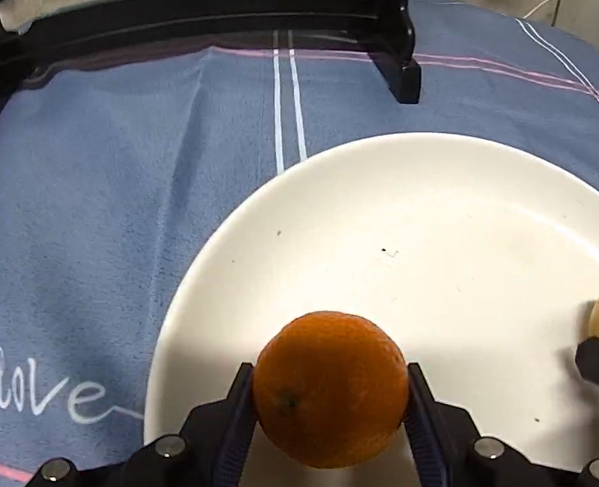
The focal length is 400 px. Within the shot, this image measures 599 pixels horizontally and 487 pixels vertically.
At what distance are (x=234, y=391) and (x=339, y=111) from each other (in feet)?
0.68

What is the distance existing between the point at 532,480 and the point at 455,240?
126mm

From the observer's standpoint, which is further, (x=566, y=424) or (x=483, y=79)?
(x=483, y=79)

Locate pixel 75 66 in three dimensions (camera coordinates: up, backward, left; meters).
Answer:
(0.155, -0.279, 0.195)

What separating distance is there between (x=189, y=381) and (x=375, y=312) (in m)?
0.08

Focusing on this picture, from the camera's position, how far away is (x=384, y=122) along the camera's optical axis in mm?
252

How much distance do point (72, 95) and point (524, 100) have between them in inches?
13.97

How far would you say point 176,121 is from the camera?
22.6cm

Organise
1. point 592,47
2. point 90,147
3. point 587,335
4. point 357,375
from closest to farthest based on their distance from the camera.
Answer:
1. point 357,375
2. point 587,335
3. point 90,147
4. point 592,47

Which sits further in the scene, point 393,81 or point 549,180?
point 393,81

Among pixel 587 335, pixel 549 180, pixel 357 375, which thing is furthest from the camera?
pixel 549 180

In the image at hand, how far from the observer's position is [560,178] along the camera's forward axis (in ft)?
0.58

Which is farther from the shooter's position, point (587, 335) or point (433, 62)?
point (433, 62)

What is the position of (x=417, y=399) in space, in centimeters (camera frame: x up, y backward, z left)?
(-4.1, -9.6, -3.1)

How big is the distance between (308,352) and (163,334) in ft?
0.15

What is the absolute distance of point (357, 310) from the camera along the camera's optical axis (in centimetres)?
15.1

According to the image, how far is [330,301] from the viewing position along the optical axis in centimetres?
15.1

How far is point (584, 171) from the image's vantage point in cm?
22.8

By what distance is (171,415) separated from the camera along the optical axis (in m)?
0.10

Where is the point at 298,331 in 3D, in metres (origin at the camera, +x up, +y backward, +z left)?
(-0.023, -0.104, 0.000)

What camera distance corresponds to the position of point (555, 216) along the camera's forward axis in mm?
176

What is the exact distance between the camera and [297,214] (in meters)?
0.15
